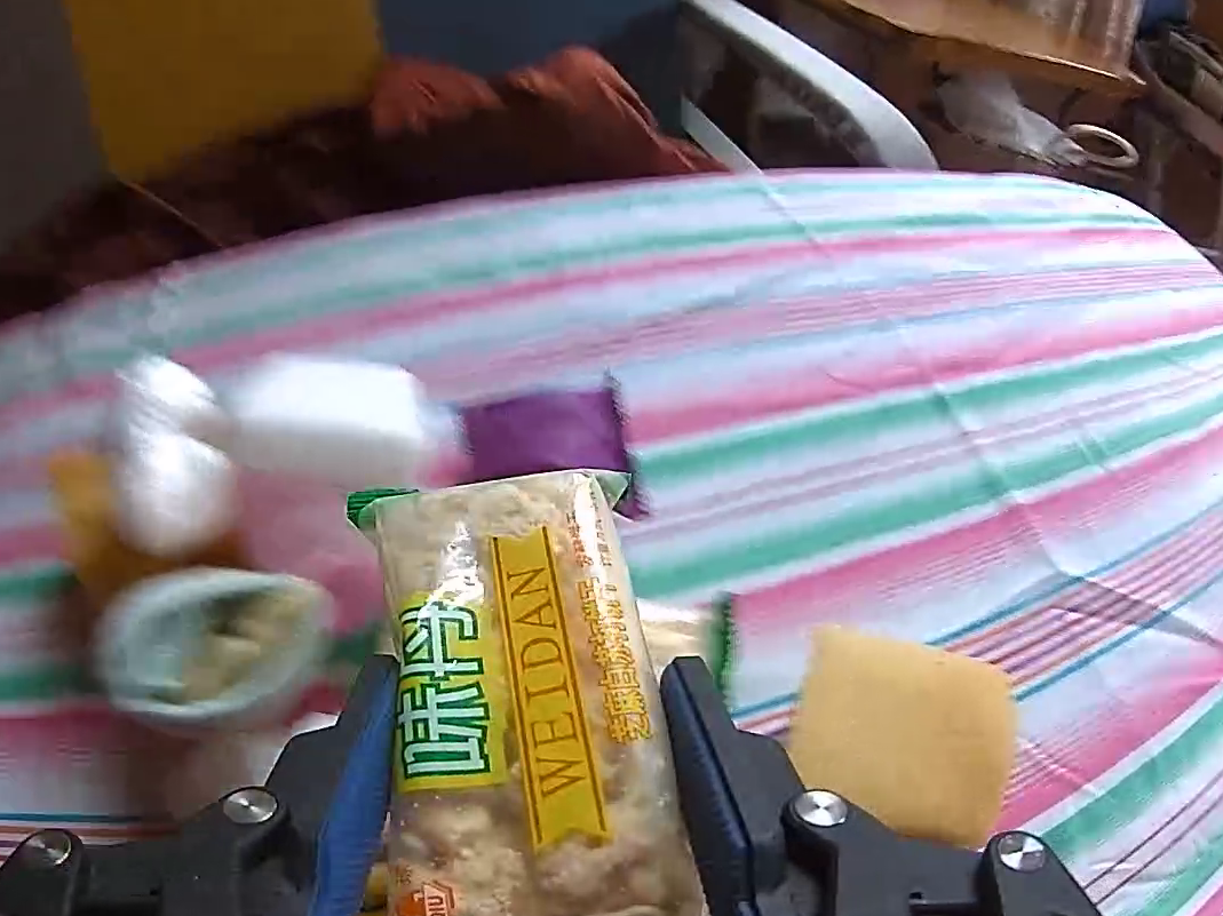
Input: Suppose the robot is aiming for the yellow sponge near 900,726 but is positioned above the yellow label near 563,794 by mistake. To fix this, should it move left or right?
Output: right
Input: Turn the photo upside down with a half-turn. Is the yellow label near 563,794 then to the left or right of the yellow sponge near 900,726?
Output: right
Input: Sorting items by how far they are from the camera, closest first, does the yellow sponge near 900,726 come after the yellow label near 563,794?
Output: yes
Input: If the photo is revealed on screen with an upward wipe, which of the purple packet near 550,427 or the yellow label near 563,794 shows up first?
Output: the yellow label
